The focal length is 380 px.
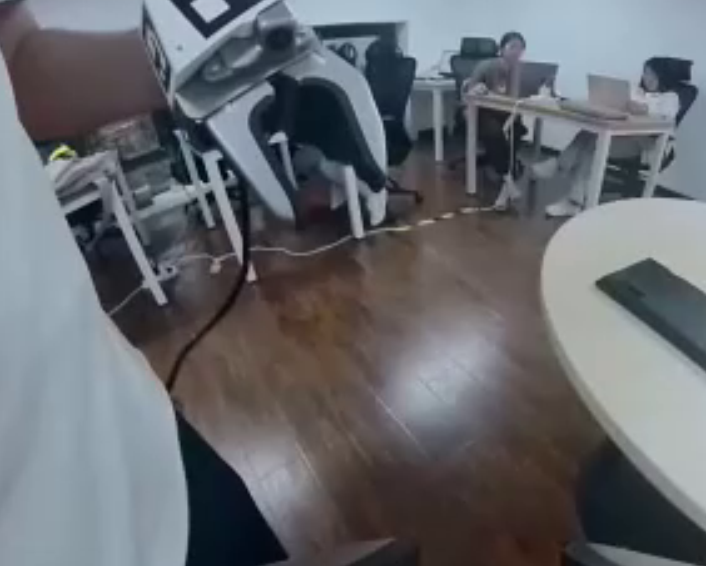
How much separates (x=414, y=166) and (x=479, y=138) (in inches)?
28.01

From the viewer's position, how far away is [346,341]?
1509 millimetres

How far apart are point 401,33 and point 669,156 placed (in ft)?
9.105

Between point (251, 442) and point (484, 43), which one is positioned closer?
point (251, 442)

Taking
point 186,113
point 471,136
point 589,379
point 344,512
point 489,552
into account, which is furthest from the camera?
point 471,136

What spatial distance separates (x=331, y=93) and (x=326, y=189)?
7.941 feet

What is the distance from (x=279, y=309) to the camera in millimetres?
1778

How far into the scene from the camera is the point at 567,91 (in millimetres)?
2880

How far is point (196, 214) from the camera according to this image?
3.058 m

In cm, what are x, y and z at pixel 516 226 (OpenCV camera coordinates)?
(95.6, -37.3, 216.0)

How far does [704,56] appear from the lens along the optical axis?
179.1cm

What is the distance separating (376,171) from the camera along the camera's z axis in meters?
0.270

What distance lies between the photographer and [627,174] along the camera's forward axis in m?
2.098

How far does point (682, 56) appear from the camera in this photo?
6.357 feet

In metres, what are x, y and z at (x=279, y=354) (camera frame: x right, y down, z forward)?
(-0.294, 0.269, 1.525)

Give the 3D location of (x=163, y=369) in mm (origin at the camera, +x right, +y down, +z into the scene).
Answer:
(-796, 322, 1586)

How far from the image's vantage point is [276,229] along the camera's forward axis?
252.9 cm

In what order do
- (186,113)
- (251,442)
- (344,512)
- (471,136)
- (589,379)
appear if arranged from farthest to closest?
(471,136), (251,442), (344,512), (589,379), (186,113)

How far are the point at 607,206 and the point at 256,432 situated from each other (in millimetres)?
1198

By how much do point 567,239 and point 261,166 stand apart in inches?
20.72

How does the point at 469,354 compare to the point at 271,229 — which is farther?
the point at 271,229

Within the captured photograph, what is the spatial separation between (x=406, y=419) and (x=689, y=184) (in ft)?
9.285

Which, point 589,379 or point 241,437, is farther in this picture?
point 241,437
